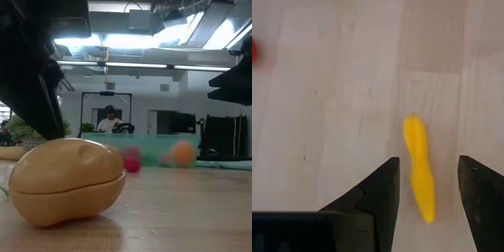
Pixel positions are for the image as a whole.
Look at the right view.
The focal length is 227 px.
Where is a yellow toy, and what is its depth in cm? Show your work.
Pixel: (418, 168)
Endpoints: (412, 114), (428, 221)
Size in pixels = √((428 − 412)² + (221 − 114)²) = 108 px
Physical size ≈ 7.0 cm
Distance = focal length × physical size / size in pixels = 227 × 7.0 / 108 = 14.7 cm
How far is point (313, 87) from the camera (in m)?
0.166
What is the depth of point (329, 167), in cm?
15.7
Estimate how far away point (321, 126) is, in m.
0.161
